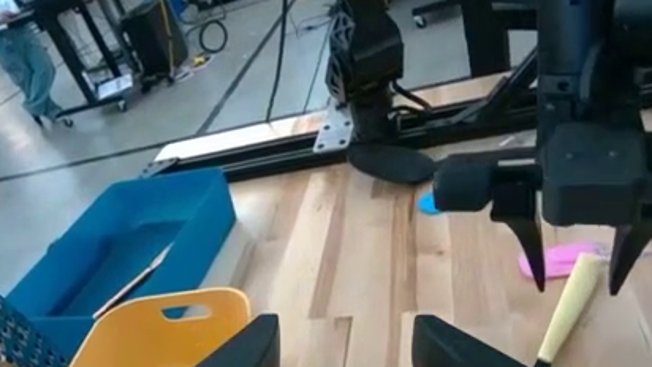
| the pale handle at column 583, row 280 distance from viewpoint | 395 mm |
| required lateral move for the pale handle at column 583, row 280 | right |
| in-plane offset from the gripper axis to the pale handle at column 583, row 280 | right 208 mm / down 104 mm |
